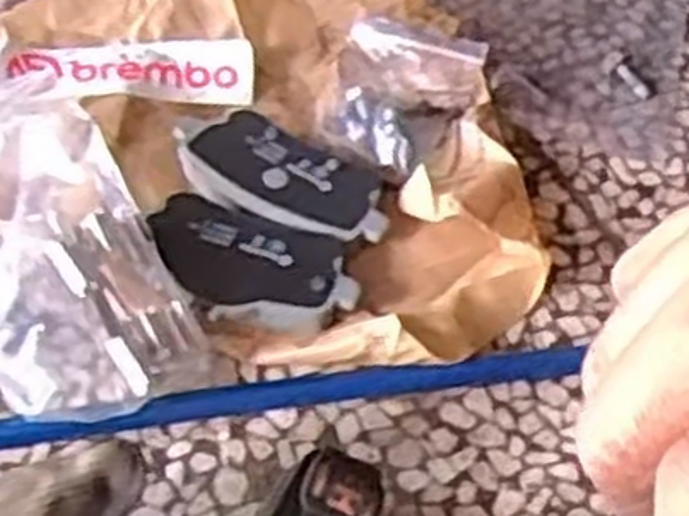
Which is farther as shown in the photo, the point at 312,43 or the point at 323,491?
the point at 312,43

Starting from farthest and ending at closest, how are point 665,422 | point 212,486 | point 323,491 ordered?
point 212,486 → point 323,491 → point 665,422

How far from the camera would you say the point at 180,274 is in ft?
1.69

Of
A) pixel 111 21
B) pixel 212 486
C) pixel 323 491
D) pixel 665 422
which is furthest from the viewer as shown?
pixel 111 21

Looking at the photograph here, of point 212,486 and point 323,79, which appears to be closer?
point 212,486

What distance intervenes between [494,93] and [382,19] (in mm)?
72

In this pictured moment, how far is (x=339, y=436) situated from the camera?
0.50 m

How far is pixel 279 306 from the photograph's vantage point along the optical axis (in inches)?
20.18

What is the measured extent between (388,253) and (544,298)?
2.85 inches

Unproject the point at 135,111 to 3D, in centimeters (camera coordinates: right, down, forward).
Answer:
(-10.0, -7.0, 59.1)

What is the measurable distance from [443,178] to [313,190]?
6.3 centimetres

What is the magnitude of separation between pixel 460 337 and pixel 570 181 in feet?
0.39

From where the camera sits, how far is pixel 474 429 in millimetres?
501

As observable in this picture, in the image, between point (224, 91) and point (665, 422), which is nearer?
point (665, 422)

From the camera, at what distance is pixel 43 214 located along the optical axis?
508mm

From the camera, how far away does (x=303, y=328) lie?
20.28 inches

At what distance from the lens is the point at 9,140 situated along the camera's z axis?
528mm

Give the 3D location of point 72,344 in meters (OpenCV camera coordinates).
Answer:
(-0.113, 0.036, 0.515)

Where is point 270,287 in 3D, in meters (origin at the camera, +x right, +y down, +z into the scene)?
(-0.031, 0.013, 0.514)

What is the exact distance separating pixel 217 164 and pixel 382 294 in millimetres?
100

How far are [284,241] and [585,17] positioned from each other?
24.6cm

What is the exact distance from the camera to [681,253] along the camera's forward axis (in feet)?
0.63

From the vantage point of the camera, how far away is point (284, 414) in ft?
1.64
